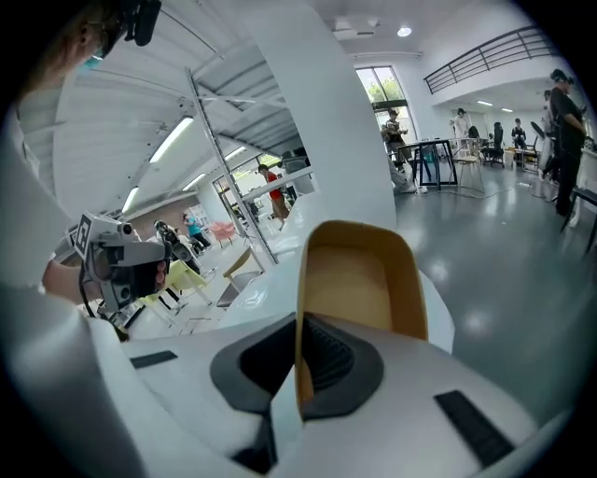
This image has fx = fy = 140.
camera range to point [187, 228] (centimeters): 435
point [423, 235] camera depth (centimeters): 117
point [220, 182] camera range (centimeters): 431
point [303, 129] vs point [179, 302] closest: point [303, 129]
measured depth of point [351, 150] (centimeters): 38
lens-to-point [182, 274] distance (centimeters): 142
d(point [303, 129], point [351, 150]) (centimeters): 16
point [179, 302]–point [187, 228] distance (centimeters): 366
